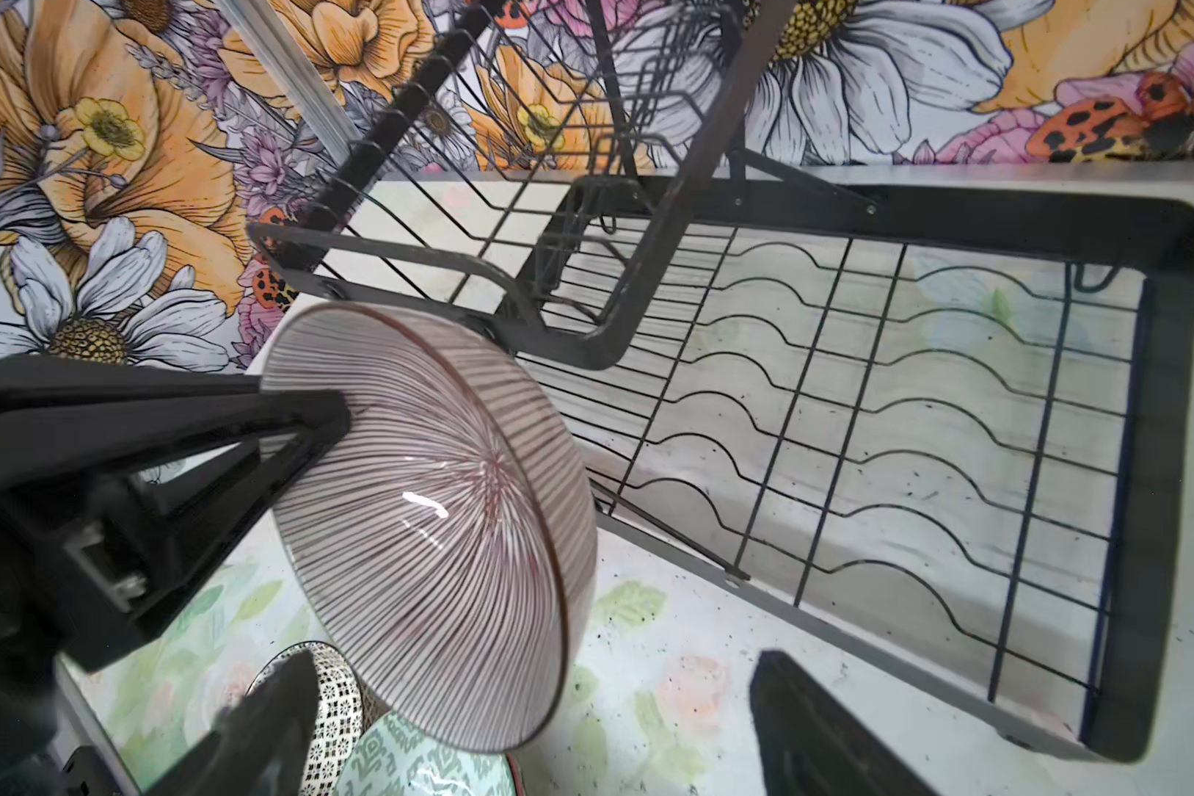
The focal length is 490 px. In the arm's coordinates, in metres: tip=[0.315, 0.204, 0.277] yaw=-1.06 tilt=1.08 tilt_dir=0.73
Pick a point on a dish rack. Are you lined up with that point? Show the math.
Dish rack: at (869, 385)
Where the gripper would land if it went straight down: (555, 686)
Gap right in the picture ≈ 0.151 m
Gap up in the picture ≈ 0.182 m
Picture right, in the arm's axes = (cos(yaw), sin(yaw)) = (cos(-1.06), sin(-1.06)) = (0.489, -0.872)
Picture up, in the arm's axes = (-sin(yaw), cos(yaw)) = (0.872, 0.489)
Move = gap right · picture right + gap up · picture up = 0.151 · (0.489, -0.872) + 0.182 · (0.872, 0.489) = (0.233, -0.043) m
Goal = tip + move = (0.315, 0.204) + (0.233, -0.043) = (0.548, 0.161) m
Length of the move = √(0.233² + (-0.043)²) = 0.237 m
Lined up (within 0.02 m)? 0.237 ≥ 0.02, so no
